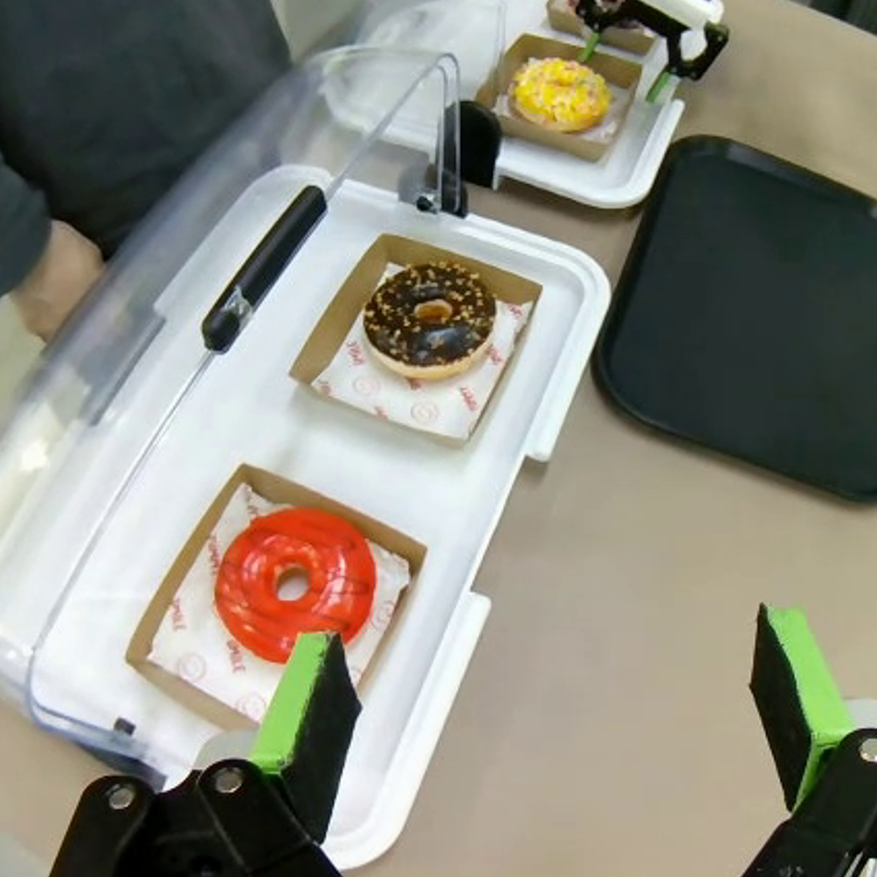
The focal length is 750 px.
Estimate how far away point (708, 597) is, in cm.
45.8
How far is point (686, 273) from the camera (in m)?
0.60
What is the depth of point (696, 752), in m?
0.41
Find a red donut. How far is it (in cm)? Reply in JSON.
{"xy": [310, 541], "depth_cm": 41.6}
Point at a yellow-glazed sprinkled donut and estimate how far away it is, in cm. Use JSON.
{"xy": [558, 93], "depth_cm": 65.4}
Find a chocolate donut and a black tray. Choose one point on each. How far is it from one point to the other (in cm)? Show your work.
Chocolate donut: at (430, 318), depth ≈ 51.3 cm
Black tray: at (764, 325), depth ≈ 58.1 cm
Difference across the image ≈ 26.2 cm
Depth difference = 58.1 - 51.3 = 6.8 cm
Straight-line distance = √(difference across the image² + depth difference²) = √(26.2² + 6.8²) = 27.1 cm
